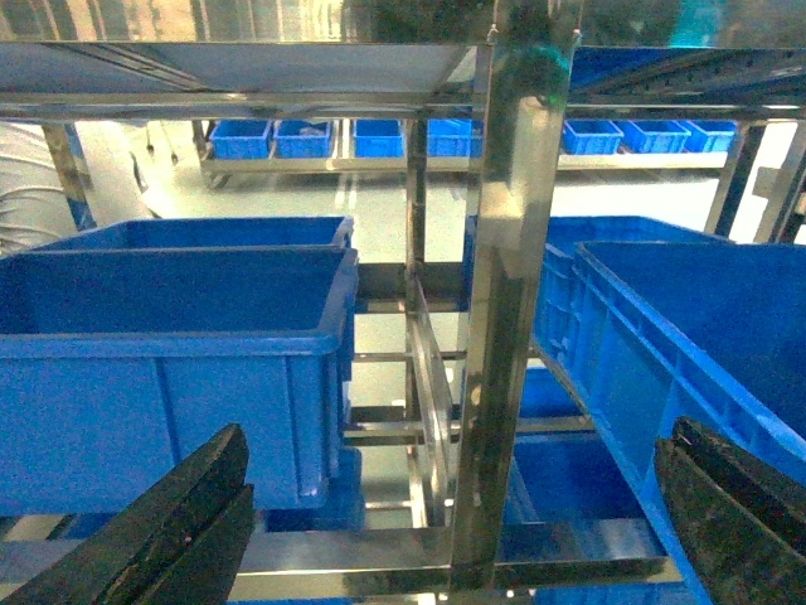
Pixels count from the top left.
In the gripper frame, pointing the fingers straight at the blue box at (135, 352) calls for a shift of 210 mm left and 139 mm down.
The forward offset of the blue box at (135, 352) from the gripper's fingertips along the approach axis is 230 mm.
